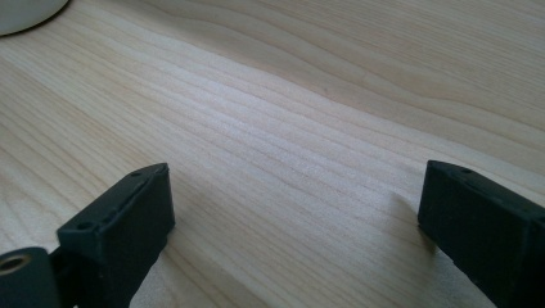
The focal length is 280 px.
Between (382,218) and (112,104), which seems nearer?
(382,218)

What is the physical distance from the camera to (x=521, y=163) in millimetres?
108

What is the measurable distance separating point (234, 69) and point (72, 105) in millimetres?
72

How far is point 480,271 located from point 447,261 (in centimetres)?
3.0

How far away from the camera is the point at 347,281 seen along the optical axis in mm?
88

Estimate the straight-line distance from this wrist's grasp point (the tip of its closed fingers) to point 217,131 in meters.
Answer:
0.035

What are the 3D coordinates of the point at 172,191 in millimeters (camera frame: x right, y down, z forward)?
(-36, 14, 102)

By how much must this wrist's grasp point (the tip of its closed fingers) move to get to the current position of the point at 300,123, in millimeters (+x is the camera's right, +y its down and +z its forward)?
(3, -19, 4)

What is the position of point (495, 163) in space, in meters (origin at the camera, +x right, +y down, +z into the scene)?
(0.087, 0.004, 0.108)

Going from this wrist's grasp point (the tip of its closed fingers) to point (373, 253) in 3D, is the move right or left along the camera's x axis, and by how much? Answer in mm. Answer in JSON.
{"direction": "right", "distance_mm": 25}

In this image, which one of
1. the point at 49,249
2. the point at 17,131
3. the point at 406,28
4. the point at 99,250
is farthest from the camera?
the point at 406,28

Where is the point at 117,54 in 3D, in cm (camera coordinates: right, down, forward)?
(-7.4, -4.8, 13.4)

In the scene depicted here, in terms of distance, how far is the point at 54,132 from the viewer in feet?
0.371

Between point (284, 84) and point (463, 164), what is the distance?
8.0cm

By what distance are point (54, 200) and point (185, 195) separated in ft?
0.155

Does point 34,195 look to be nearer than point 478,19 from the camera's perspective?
Yes

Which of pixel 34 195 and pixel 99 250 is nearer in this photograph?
pixel 99 250

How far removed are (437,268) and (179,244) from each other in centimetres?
8.5

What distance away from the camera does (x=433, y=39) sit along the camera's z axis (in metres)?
0.141

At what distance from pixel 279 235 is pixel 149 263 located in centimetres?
4.1

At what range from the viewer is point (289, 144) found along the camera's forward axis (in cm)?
11.2

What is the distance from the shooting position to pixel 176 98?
12.2 cm

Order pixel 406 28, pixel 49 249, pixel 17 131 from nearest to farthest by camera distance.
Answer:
pixel 49 249
pixel 17 131
pixel 406 28

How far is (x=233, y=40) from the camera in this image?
0.139 meters

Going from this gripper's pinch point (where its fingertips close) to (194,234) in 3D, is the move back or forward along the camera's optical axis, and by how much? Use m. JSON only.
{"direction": "back", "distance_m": 0.017}

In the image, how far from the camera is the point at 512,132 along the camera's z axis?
11.5cm

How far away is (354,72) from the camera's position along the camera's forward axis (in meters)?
0.130
